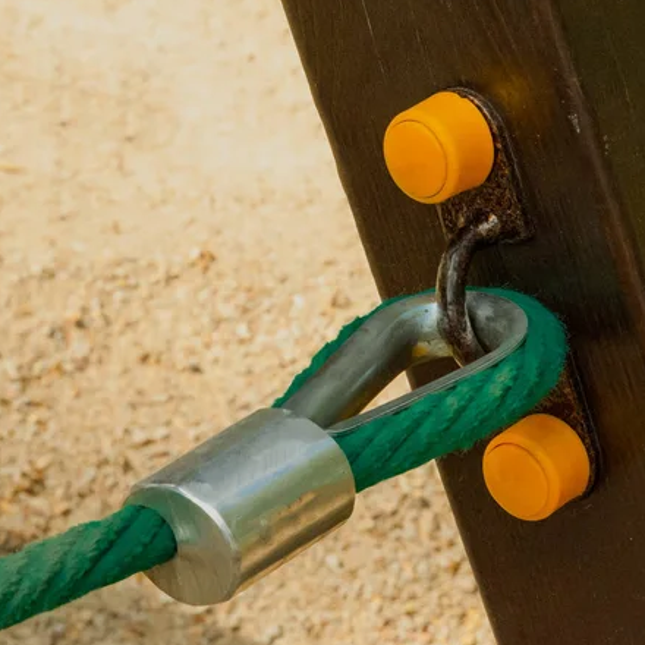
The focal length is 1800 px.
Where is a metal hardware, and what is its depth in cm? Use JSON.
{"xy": [302, 453], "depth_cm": 48.4}
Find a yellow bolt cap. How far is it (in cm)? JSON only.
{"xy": [439, 148], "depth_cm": 53.6}
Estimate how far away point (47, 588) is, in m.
0.463
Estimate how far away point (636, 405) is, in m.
0.554
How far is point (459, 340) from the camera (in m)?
0.553
